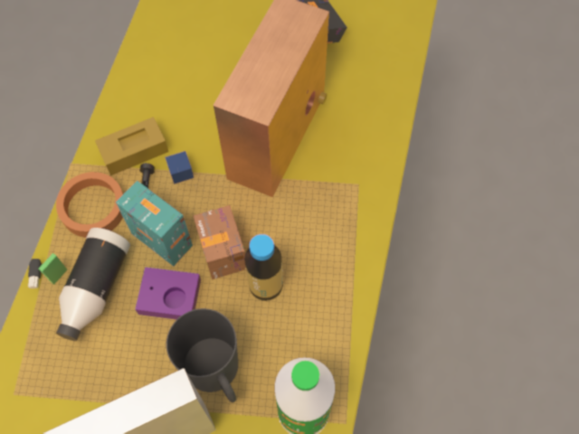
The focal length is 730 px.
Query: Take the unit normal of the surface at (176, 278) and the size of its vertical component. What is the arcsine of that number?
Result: ~90°
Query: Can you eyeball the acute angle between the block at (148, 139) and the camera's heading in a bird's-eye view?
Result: ~65°
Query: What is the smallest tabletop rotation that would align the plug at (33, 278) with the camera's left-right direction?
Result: ~87°
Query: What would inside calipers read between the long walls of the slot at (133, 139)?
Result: ~2.4 cm
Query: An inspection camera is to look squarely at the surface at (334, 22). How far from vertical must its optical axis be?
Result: ~24°
